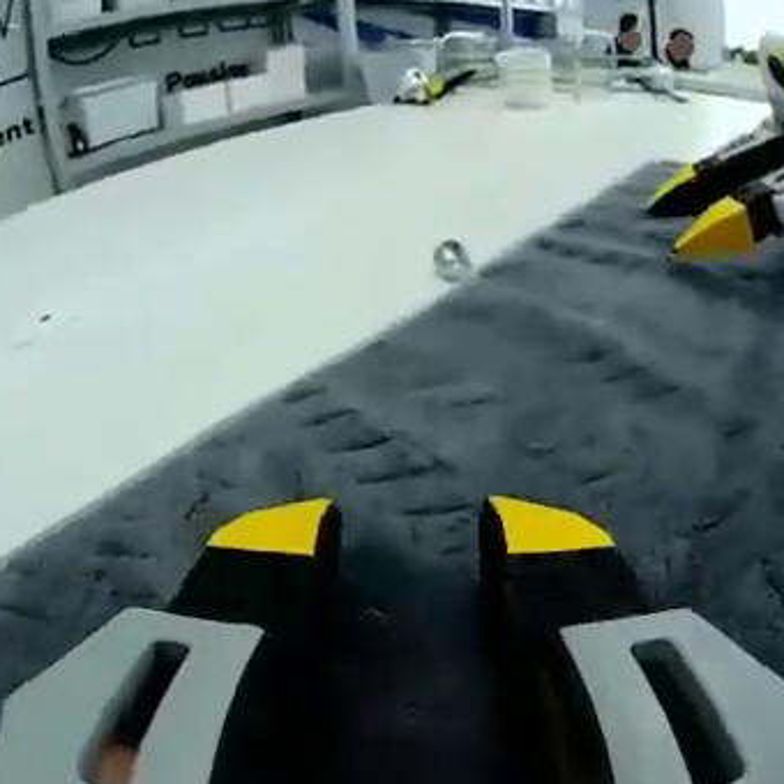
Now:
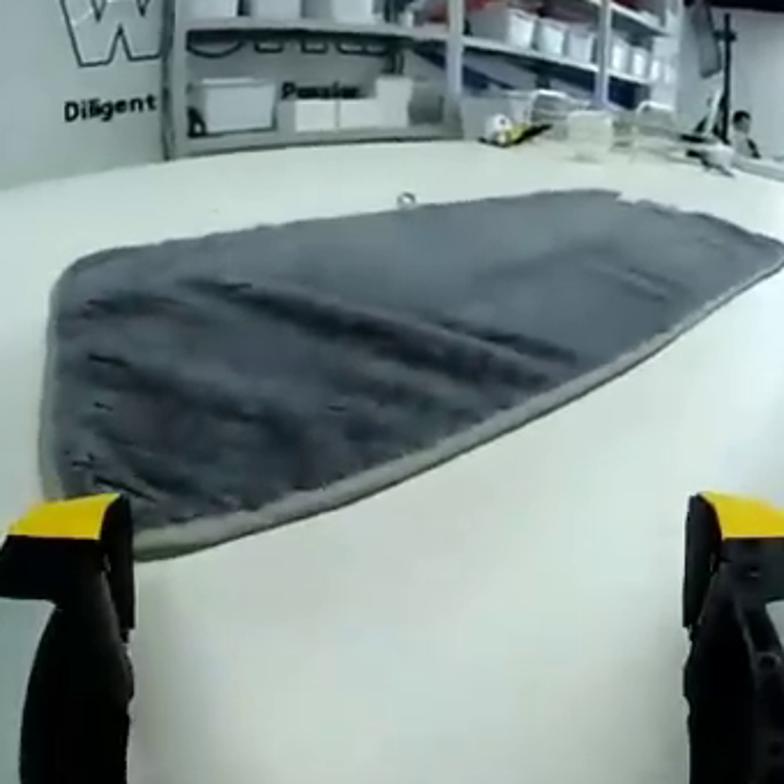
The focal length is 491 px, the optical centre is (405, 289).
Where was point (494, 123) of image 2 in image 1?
[408, 78]
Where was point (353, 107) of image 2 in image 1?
[245, 86]
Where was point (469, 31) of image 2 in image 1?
out of view
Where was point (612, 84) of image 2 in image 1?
[516, 16]
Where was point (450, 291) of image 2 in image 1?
hidden
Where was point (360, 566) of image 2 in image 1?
out of view
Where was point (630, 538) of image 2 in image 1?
out of view
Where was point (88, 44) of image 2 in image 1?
out of view
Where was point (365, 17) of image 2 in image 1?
out of view
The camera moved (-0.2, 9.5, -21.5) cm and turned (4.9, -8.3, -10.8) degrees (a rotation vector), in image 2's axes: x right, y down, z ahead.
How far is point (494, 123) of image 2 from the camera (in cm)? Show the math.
In image 1: (408, 78)
Lens distortion: too large to triangulate
Depth by eye: about 136.4 cm
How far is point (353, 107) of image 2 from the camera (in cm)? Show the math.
In image 1: (245, 86)
Lens distortion: too large to triangulate
Depth by eye: about 246.9 cm
